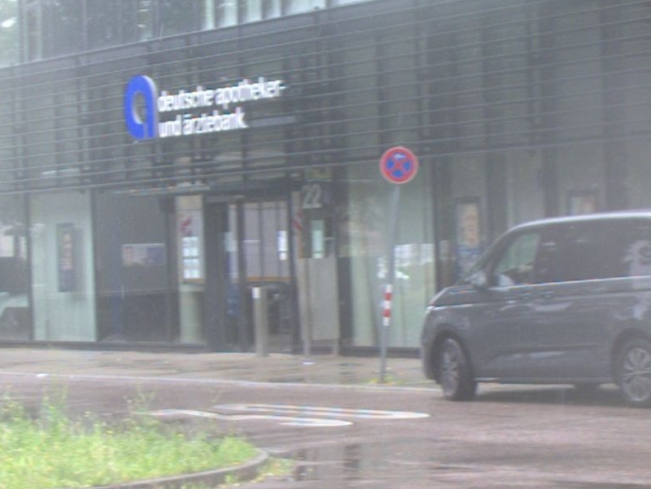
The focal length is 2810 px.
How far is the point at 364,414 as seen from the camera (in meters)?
28.4

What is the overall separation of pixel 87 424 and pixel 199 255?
29857 millimetres

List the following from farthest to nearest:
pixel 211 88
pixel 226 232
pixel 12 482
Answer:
pixel 226 232 > pixel 211 88 > pixel 12 482

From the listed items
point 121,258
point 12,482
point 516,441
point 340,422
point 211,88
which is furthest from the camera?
point 121,258

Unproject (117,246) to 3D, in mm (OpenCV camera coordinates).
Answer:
(-4027, 38, 54505)

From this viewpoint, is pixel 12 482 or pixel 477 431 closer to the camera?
pixel 12 482

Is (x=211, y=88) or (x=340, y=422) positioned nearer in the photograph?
(x=340, y=422)

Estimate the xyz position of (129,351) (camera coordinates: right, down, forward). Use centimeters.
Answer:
(-324, 175, 4636)

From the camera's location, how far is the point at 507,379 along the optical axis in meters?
29.3

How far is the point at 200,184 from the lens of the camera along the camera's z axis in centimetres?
5134

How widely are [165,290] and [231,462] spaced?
104 ft

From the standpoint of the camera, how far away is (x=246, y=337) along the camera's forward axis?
44.5 metres

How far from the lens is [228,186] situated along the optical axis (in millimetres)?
43933

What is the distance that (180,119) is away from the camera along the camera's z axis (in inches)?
1745

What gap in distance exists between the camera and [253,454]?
69.5 feet

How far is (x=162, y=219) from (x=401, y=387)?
1546 centimetres

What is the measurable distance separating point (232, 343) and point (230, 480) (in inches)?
964

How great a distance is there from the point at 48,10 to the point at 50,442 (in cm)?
342

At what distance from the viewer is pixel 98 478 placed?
19.2 m

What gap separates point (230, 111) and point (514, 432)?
18352 millimetres

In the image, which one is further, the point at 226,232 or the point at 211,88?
the point at 226,232

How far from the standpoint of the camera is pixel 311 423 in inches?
1088

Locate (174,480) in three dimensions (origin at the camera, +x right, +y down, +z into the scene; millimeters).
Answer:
(-1058, 1643, 19735)
